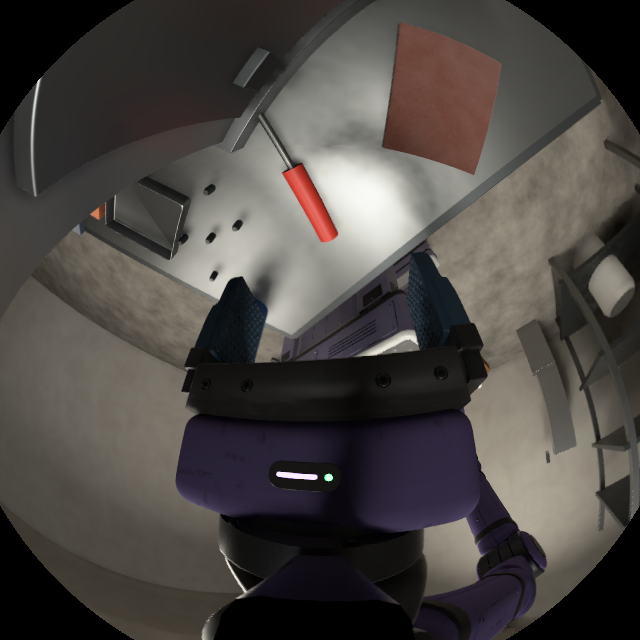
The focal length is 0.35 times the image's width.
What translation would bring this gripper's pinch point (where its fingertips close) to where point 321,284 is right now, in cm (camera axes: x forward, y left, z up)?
(36.6, 0.2, 6.0)

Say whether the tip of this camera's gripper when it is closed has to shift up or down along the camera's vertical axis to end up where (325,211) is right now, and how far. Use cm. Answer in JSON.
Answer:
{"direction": "up", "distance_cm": 15.7}

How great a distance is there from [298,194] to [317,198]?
0.031 metres

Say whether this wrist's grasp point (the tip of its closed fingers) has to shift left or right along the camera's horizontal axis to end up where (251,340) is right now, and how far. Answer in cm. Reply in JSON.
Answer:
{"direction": "left", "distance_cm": 4.6}

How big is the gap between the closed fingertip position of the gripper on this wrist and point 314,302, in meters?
0.416

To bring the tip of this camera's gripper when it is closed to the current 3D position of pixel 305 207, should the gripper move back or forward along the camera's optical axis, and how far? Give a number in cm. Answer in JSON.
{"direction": "forward", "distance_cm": 19.2}

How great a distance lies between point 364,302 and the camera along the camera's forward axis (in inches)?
24.99

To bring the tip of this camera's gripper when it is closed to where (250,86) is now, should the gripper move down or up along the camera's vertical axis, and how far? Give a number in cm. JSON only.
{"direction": "up", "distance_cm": 17.4}

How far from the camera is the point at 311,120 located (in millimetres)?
233

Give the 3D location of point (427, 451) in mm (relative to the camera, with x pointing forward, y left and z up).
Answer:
(45, -27, -33)

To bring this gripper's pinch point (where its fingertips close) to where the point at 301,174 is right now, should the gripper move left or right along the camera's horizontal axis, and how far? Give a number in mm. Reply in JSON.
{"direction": "left", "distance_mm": 32}

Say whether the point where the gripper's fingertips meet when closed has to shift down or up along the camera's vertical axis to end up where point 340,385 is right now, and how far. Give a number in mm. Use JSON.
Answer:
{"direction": "down", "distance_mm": 38}

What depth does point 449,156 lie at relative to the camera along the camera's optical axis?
234mm

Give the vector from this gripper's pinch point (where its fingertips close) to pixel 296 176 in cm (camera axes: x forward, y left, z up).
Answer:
(15.0, 3.9, 19.2)

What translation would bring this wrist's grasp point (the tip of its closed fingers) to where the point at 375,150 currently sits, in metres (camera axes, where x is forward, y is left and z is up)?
(0.133, -0.079, 0.238)

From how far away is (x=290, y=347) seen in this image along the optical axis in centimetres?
94.9

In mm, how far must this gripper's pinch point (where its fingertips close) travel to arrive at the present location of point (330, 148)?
278

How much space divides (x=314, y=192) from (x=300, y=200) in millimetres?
25

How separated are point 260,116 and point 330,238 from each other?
233mm

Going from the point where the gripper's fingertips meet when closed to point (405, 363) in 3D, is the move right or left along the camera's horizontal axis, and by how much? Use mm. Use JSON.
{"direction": "right", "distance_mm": 21}
